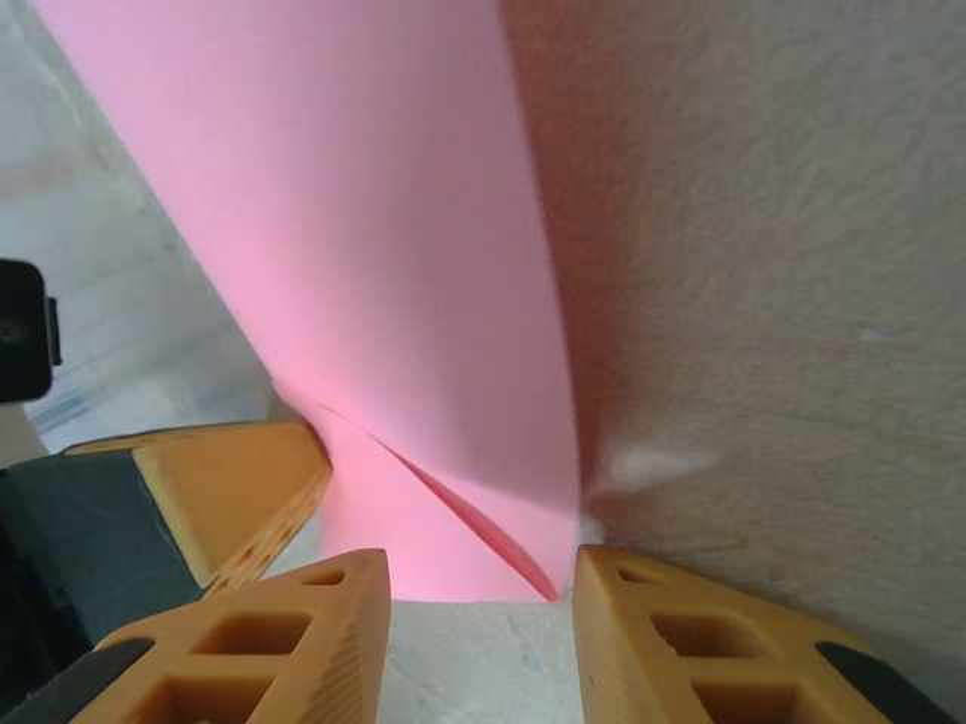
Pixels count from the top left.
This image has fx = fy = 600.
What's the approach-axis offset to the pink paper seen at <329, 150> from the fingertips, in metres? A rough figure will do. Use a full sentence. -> Depth-wise, along the approach, the pink paper seen at <329, 150> lies in front of the fingers by 0.02 metres.
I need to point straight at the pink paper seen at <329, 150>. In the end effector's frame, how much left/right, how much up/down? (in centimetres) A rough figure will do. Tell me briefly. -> Move 2 centimetres left and 6 centimetres up.
